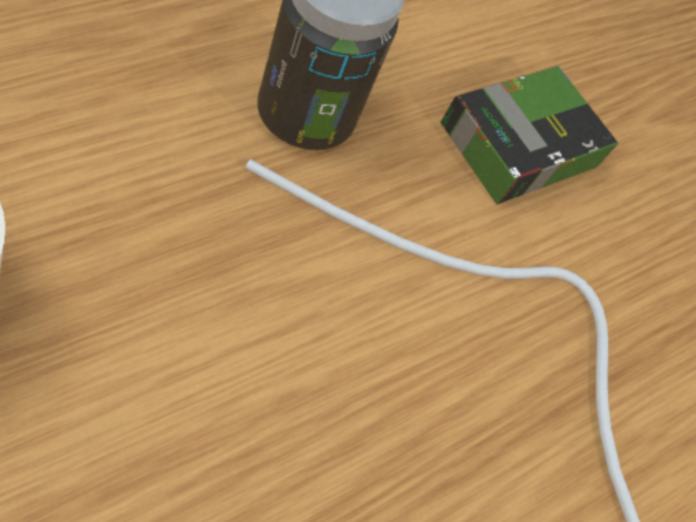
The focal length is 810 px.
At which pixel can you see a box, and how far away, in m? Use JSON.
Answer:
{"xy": [527, 133], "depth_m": 0.503}

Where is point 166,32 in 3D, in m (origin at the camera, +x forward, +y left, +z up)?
(0.504, 0.115, 0.145)

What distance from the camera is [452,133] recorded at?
0.519m

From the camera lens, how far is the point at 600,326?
0.474 metres

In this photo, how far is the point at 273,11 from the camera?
537 mm

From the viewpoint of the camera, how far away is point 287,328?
426 mm

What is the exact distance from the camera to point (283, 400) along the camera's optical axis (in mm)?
406

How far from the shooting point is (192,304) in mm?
418

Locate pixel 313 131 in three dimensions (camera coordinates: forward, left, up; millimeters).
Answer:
(465, 20, 75)

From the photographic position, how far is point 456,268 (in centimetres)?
47.0

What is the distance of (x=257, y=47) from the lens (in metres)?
0.518

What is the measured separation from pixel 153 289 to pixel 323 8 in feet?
0.547

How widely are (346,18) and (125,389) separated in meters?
0.211

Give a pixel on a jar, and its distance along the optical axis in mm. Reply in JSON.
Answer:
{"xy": [328, 44], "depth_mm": 409}
